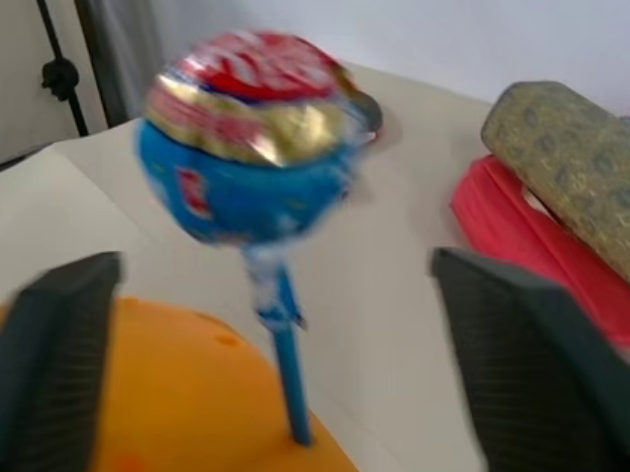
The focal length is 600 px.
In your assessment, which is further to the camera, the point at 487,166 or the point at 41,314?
the point at 487,166

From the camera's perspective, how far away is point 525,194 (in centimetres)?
43.7

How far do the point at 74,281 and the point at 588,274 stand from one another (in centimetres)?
35.9

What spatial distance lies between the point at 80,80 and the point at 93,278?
1081 mm

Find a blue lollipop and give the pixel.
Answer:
[251, 145]

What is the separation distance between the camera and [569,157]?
16.01 inches

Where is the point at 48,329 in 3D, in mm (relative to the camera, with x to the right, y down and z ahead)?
(-32, 11, 69)

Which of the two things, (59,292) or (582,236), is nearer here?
(59,292)

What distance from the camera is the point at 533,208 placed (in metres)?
0.426

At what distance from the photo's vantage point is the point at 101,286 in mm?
89

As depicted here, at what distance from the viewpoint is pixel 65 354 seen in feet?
0.232

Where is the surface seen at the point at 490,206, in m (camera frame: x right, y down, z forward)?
(0.124, -0.022, 0.440)

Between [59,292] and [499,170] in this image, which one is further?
[499,170]

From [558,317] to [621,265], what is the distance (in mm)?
325

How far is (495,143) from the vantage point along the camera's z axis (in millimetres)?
461

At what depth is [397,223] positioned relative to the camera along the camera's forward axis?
0.495m

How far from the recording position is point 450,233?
48.2 centimetres

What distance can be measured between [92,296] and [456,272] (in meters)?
0.058
